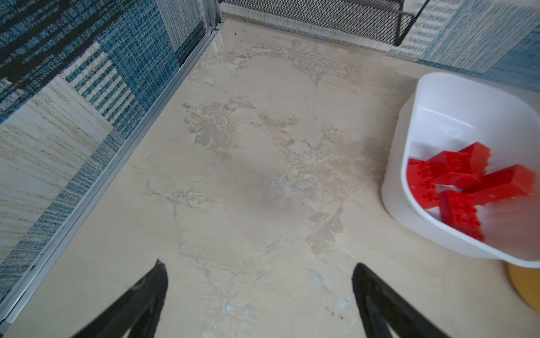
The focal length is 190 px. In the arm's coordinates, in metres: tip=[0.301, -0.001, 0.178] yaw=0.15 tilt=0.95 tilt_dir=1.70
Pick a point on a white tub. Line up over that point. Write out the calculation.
White tub: pixel (394, 190)
Going straight down, the gripper lands at: (255, 270)
Offset right in the picture: about 0.177 m
Offset up in the picture: about 0.080 m
Picture right, in the arm's axes = (cos(yaw), sin(yaw)) = (cos(0.15), sin(0.15)) = (0.989, 0.149)
Picture up, in the arm's axes = (-sin(yaw), cos(yaw)) = (-0.149, 0.989)
Move = offset right * picture right + offset up * picture up = 0.177 * (0.989, 0.149) + 0.080 * (-0.149, 0.989) = (0.163, 0.105) m
Goal = tip + move = (0.301, -0.001) + (0.163, 0.105) = (0.464, 0.104) m
Length of the move = sqrt(0.163^2 + 0.105^2) = 0.194 m
Lined up before the move (within 0.02 m)? 0.194 >= 0.02, so no
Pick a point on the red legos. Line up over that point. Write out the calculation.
Red legos: pixel (467, 181)
Going straight down, the gripper lands at: (255, 270)
Offset right in the picture: about 0.294 m
Offset up in the picture: about 0.096 m
Picture right, in the arm's axes = (cos(yaw), sin(yaw)) = (cos(0.15), sin(0.15)) = (0.989, 0.149)
Picture up, in the arm's axes = (-sin(yaw), cos(yaw)) = (-0.149, 0.989)
Move = offset right * picture right + offset up * picture up = 0.294 * (0.989, 0.149) + 0.096 * (-0.149, 0.989) = (0.276, 0.139) m
Goal = tip + move = (0.301, -0.001) + (0.276, 0.139) = (0.577, 0.138) m
Length of the move = sqrt(0.276^2 + 0.139^2) = 0.309 m
Lined up before the move (within 0.02 m)? 0.309 >= 0.02, so no
